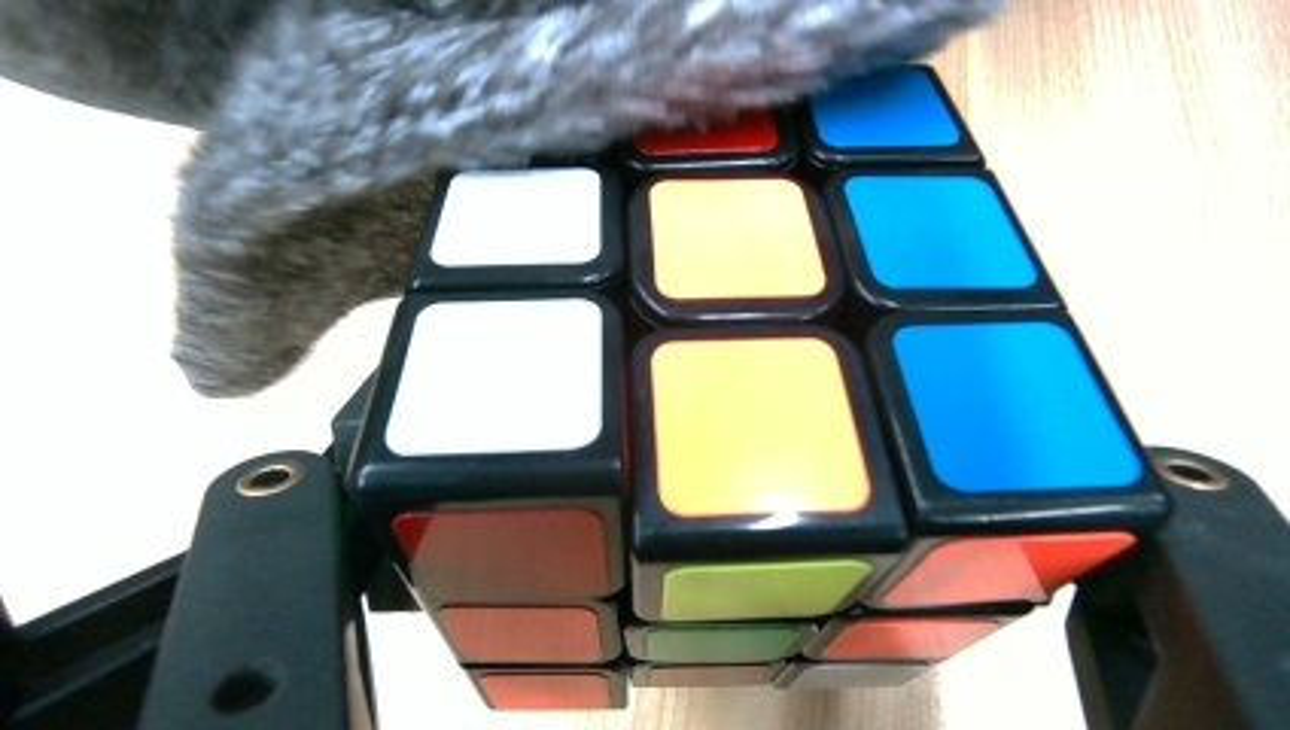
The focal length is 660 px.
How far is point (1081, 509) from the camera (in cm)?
5.5
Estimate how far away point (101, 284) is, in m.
0.189
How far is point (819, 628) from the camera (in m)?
0.074
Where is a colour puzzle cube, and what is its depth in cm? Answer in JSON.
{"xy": [749, 457], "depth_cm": 5.8}
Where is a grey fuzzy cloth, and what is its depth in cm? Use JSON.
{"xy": [342, 95], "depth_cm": 8.0}
